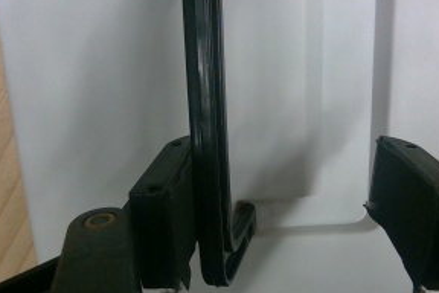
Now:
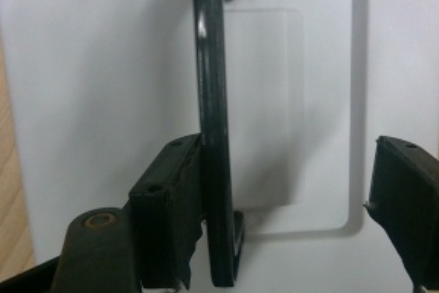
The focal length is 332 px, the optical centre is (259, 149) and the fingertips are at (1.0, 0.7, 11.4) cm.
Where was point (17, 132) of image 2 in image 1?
[16, 131]
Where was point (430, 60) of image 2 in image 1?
out of view
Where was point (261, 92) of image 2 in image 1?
[275, 81]
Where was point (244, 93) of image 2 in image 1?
[257, 80]
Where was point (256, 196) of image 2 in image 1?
[271, 188]
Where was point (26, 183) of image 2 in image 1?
[26, 181]
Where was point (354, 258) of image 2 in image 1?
[371, 254]
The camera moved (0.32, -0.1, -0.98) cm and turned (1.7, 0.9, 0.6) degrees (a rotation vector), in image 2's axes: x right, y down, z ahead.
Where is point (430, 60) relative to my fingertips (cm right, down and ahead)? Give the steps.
Match in image 1: out of view, so can't triangulate
Depth: about 13.2 cm
Right of the camera = (x - centre x) * depth / focal length = (430 - 259) * 13.2 / 332 = 6.8 cm
Down from the camera = (y - centre y) * depth / focal length = (60 - 149) * 13.2 / 332 = -3.5 cm
From the fingertips = (right, down, depth) - fingertips = (6.8, -3.5, 13.2) - (1.0, 0.7, 11.4) = (5.8, -4.2, 1.8) cm
Between the fingers? no
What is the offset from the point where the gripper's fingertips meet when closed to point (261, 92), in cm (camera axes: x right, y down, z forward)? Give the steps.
Match in image 1: (275, 81)
Lens distortion: small
Corrected for the turn = (275, 81) rotated by (-1.7, -0.9, -0.6) degrees = (269, 91)
Parallax in x = 269 - 261 = 8 px, too small to triangulate
Depth: about 13.5 cm
Right of the camera = (x - centre x) * depth / focal length = (261 - 259) * 13.5 / 332 = 0.1 cm
Down from the camera = (y - centre y) * depth / focal length = (92 - 149) * 13.5 / 332 = -2.3 cm
From the fingertips = (right, down, depth) - fingertips = (0.1, -2.3, 13.5) - (1.0, 0.7, 11.4) = (-0.9, -3.0, 2.1) cm
Between the fingers? no
